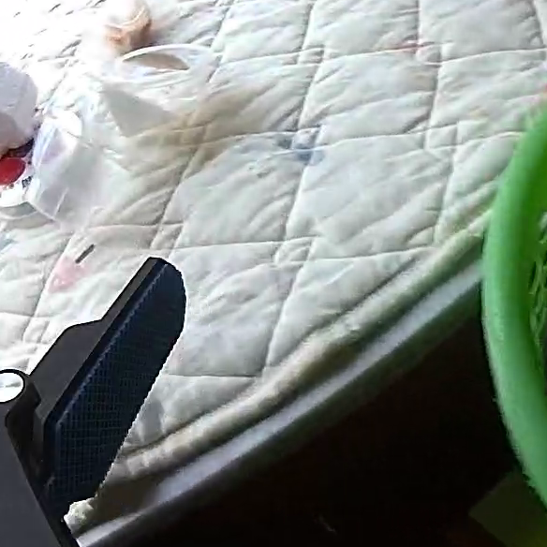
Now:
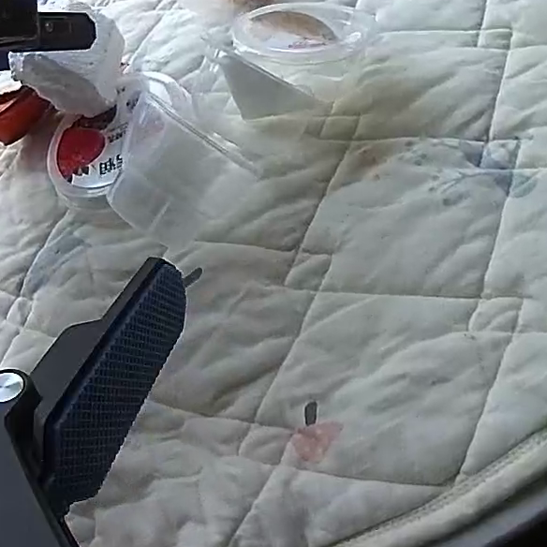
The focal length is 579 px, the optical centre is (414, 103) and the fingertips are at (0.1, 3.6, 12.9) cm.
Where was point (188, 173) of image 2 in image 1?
[83, 176]
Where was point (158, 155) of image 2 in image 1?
[62, 167]
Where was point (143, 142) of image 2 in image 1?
[51, 160]
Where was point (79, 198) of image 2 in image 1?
[7, 207]
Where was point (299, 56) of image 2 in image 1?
[155, 82]
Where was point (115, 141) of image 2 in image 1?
[32, 163]
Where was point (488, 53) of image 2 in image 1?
[304, 67]
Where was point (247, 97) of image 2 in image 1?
[124, 120]
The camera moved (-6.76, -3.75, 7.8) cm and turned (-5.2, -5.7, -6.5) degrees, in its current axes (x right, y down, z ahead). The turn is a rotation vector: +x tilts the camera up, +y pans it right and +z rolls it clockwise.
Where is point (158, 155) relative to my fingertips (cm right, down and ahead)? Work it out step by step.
Same point in image 1: (62, 167)
Lens distortion: significant, but it mostly cancels in the depth
With the camera's turn undone = (62, 167) rotated by (5.2, 5.7, 6.5) degrees = (136, 77)
Disparity in y = 77 − 155 = -78 px
Pixels from centre = 77 − 103 = -26 px
Depth = (focal length × move down − pixels from centre × move ahead) / disparity = (579 × (-3.75) − (-26) × 7.8) / (-78) = (-2171.25 − (-202.8)) / (-78) = -1968.45 / (-78) = 25.2 cm
Right of the camera ≈ -12.0 cm
Down from the camera ≈ 2.5 cm
Offset = (right, down, depth) − fingertips = (-12.0, 2.5, 25.2) − (0.1, 3.6, 12.9) = (-12.1, -1.1, 12.3) cm
Is that point where the fingertips would close? no
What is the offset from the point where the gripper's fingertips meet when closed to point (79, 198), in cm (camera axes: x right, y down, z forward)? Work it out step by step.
Same point in image 1: (7, 207)
Lens distortion: significant, but it mostly cancels in the depth
With the camera's turn undone = (7, 207) rotated by (5.2, 5.7, 6.5) degrees = (85, 109)
Disparity in y = 109 − 198 = -89 px
Pixels from centre = 109 − 103 = 6 px
Depth = (focal length × move down − pixels from centre × move ahead) / disparity = (579 × (-3.75) − 6 × 7.8) / (-89) = (-2171.25 − 46.8) / (-89) = -2218.05 / (-89) = 24.9 cm
Right of the camera ≈ -16.6 cm
Down from the camera ≈ 4.7 cm
Offset = (right, down, depth) − fingertips = (-16.6, 4.7, 24.9) − (0.1, 3.6, 12.9) = (-16.7, 1.1, 12.0) cm
Is that point where the fingertips would close? no
